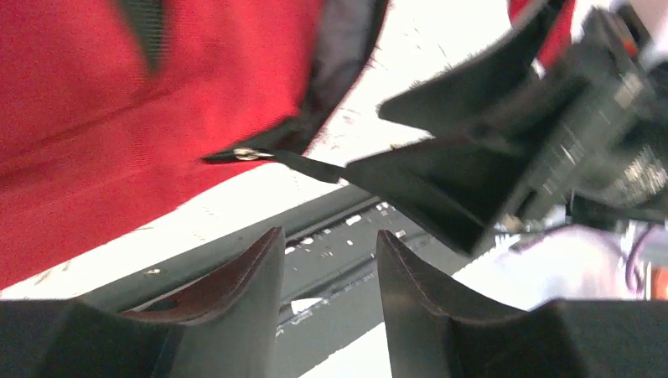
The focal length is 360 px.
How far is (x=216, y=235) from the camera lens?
278 millimetres

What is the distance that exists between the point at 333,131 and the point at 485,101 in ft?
0.446

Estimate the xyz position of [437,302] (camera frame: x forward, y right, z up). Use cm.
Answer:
(7.6, 2.2, -2.4)

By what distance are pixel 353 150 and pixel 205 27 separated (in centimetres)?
18.6

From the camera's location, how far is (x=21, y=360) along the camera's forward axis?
0.031 m

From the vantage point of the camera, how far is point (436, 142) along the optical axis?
0.520ft

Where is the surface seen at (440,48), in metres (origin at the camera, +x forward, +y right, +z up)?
(0.362, 0.108, 0.142)

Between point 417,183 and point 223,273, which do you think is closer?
point 223,273

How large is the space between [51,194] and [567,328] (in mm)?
190

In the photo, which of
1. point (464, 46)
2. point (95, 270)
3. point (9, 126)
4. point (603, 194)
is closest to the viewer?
point (9, 126)

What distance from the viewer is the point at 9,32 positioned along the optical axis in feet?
0.353

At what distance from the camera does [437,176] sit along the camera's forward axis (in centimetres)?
16.9

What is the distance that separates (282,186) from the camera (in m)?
0.299

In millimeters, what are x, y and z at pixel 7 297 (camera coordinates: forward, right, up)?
(225, -205, -68)

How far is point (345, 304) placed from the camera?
340 millimetres

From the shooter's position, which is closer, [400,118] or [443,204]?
[443,204]

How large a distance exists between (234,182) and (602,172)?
0.231 metres

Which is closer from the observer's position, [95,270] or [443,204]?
[443,204]

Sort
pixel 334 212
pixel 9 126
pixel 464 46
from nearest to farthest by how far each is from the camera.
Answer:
pixel 9 126, pixel 334 212, pixel 464 46

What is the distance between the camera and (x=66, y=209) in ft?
0.586

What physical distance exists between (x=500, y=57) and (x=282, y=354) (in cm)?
28.1

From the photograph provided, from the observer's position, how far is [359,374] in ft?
1.185

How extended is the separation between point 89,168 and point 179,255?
12.5 cm
